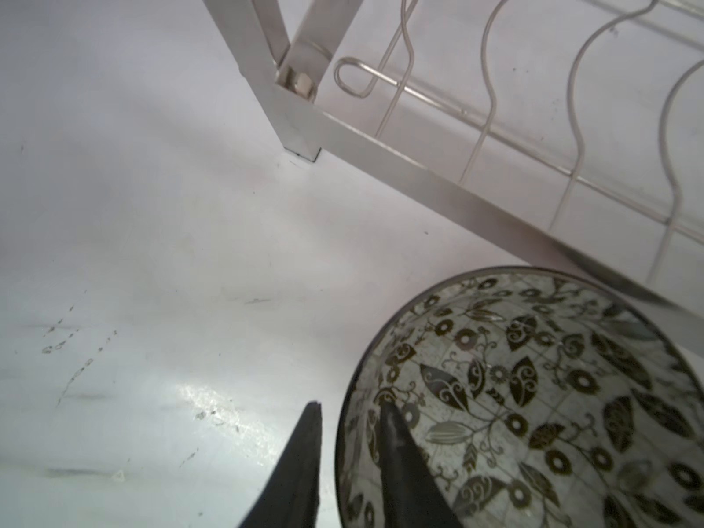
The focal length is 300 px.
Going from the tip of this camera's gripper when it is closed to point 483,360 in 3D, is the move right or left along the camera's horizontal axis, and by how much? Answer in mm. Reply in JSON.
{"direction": "right", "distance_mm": 58}

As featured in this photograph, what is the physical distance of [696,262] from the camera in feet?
0.475

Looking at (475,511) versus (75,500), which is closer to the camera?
(475,511)

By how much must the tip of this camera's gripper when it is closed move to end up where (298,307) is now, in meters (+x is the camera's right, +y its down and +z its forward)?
(-0.028, -0.026, 0.060)

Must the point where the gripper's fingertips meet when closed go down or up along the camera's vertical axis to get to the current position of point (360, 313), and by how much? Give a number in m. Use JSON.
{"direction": "up", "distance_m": 0.023}

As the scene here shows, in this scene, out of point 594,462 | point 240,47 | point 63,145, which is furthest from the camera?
point 63,145

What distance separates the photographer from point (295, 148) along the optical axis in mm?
155

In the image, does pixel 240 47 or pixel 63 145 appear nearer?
pixel 240 47

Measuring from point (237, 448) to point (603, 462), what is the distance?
15.8 cm

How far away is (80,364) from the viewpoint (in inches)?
6.27

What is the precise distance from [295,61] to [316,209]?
0.073 meters

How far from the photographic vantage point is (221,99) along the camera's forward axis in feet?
0.547

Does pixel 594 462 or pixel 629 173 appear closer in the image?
pixel 594 462

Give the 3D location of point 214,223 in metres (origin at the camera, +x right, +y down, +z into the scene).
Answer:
(-0.076, -0.021, 0.162)

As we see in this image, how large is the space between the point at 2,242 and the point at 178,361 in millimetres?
124

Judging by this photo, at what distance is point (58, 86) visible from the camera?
172mm

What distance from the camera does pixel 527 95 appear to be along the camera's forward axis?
154 millimetres

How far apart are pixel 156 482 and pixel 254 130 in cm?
18.1

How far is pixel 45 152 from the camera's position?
0.170 m

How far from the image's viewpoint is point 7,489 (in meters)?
0.155

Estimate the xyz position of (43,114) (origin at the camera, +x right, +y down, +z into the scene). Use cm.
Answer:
(-18.5, -8.3, 17.1)

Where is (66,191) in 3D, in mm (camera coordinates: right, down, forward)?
(-165, -39, 167)

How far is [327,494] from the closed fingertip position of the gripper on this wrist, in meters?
0.080

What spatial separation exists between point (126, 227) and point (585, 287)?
21.3cm

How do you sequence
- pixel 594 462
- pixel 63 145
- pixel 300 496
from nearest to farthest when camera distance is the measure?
pixel 300 496 → pixel 594 462 → pixel 63 145

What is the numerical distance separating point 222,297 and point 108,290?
65 millimetres

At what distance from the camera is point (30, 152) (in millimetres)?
170
